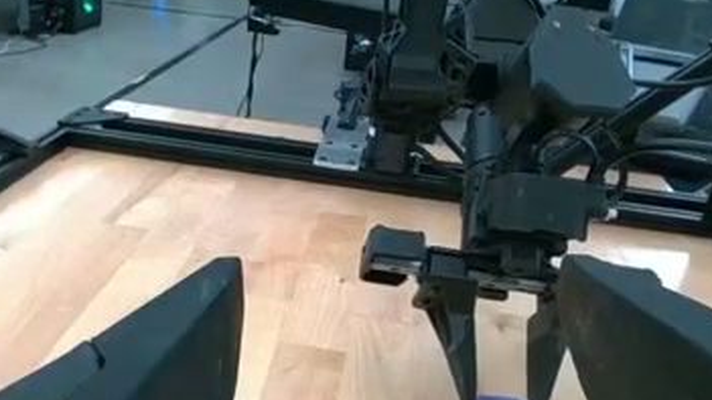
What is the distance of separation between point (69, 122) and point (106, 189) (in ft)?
0.499

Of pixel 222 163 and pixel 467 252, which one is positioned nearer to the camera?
pixel 467 252

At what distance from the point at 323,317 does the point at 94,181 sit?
0.998 feet

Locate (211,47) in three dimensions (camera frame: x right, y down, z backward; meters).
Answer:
(-0.985, -1.040, -4.407)

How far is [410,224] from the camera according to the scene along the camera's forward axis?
25.64 inches

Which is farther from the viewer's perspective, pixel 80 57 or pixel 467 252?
pixel 80 57

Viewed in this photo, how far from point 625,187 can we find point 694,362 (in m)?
0.724

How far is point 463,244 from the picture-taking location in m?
0.414

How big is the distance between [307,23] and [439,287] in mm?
856

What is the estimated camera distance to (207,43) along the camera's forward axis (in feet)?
14.720

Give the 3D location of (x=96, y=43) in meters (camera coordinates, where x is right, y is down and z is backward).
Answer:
(-1.739, -1.045, -4.283)

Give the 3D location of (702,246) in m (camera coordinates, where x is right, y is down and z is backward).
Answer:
(0.353, 0.047, -0.681)

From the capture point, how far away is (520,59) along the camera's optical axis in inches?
15.01

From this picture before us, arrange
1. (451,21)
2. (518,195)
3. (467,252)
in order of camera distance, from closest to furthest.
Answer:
(518,195)
(467,252)
(451,21)

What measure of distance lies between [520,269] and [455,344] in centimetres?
6.0

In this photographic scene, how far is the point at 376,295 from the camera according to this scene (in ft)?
1.720

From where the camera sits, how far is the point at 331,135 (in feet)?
2.571

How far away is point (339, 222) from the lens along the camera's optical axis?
0.631 meters

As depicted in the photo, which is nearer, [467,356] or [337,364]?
[467,356]

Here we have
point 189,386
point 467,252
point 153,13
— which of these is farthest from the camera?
point 153,13

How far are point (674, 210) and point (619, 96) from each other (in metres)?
0.399

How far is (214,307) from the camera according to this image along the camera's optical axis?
0.087 m

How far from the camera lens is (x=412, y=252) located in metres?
0.397
